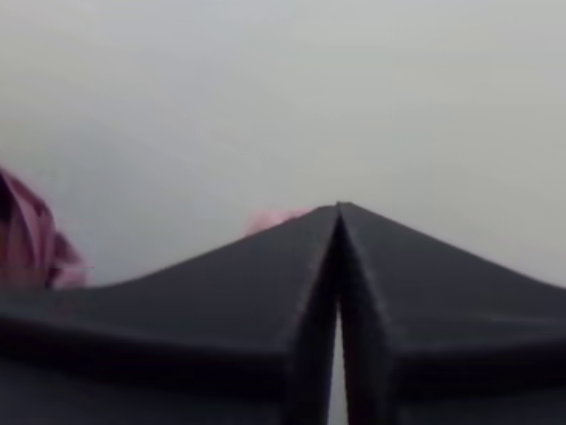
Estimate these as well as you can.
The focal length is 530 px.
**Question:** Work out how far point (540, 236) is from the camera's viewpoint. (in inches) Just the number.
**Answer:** 20.2

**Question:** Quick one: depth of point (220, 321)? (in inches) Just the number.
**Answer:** 1.9

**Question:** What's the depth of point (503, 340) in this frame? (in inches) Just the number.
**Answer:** 1.6

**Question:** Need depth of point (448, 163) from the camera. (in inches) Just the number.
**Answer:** 20.6

